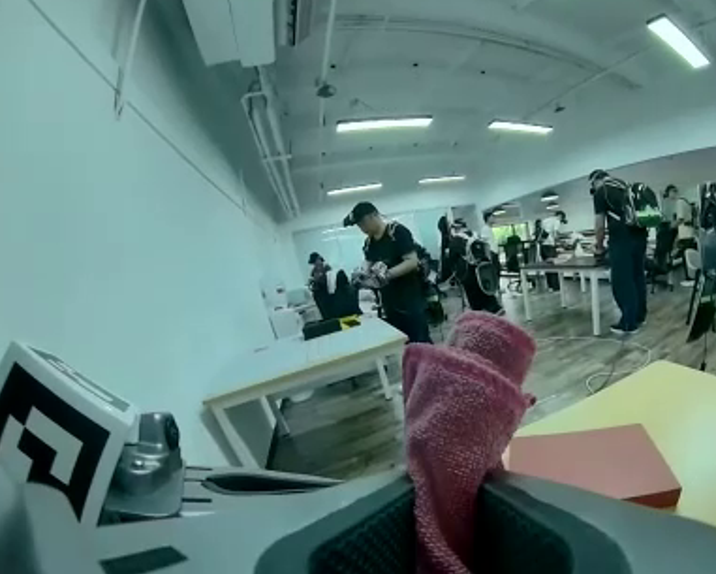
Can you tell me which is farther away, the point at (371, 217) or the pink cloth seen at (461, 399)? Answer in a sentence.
The point at (371, 217) is further away.
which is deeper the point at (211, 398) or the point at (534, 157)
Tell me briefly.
Probably the point at (534, 157).
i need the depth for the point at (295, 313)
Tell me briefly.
About 3.51 m.
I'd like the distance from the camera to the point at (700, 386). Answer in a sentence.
I'd estimate 0.32 m.
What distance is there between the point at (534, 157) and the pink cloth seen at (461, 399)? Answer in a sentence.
My estimate is 6.61 m.
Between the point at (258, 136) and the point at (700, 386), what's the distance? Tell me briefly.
3.67 m or so.
